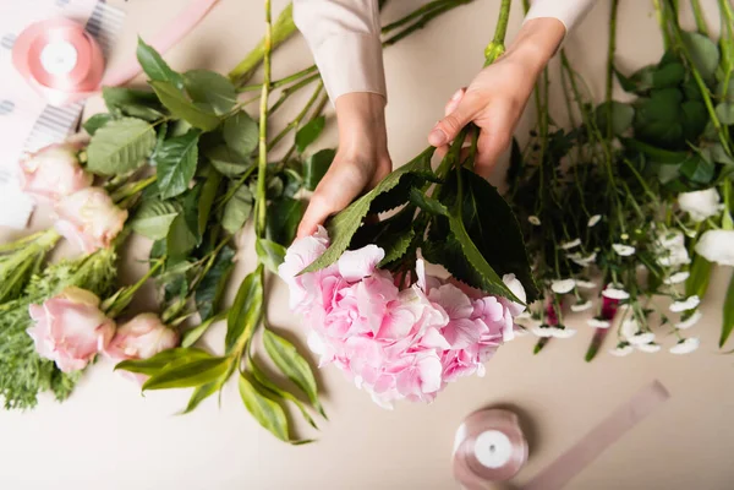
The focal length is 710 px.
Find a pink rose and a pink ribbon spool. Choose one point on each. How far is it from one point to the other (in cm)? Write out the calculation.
Pink rose: at (70, 328), depth: about 65.2 cm
Pink ribbon spool: at (59, 60), depth: about 70.7 cm
Offset in the image plane: about 26.1 cm
Depth offset = 70.7 - 65.2 = 5.5 cm
Distance = sqrt(offset in the image plane^2 + depth offset^2) = sqrt(26.1^2 + 5.5^2) = 26.7 cm
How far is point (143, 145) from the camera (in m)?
0.691
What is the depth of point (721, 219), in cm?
67.5
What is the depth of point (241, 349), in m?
0.712
